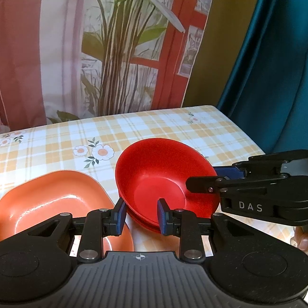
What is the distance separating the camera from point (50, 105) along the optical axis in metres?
0.377

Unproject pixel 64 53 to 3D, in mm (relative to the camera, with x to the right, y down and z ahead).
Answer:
(-191, -223, 306)

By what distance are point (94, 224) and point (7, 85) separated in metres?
0.416

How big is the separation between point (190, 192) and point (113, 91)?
33.3 centimetres

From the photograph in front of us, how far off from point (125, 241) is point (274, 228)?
28.2 centimetres

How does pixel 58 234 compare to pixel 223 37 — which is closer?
pixel 58 234

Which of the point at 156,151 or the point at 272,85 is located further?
the point at 272,85

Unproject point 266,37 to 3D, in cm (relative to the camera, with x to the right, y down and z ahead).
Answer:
(36.6, -36.8, 38.3)

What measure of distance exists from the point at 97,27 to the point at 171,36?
18.3 centimetres

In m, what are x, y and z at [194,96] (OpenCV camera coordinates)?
(0.139, -0.196, 0.571)

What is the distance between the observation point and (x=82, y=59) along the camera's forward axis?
13.16 inches

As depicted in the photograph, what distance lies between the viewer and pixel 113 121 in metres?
0.386

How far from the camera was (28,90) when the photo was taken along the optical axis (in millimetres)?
322

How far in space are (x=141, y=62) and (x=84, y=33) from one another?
15.7cm

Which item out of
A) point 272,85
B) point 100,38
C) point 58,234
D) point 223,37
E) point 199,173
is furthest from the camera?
point 223,37

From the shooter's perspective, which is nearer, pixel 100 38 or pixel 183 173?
pixel 183 173

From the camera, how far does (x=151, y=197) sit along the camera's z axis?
20.9cm

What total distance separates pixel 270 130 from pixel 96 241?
508 millimetres

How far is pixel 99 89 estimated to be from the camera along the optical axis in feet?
1.342

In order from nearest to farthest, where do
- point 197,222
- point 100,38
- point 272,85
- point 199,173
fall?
point 197,222 < point 199,173 < point 100,38 < point 272,85

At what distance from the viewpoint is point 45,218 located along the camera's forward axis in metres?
0.176

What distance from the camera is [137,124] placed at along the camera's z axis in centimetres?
38.9

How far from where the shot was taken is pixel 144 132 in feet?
1.213
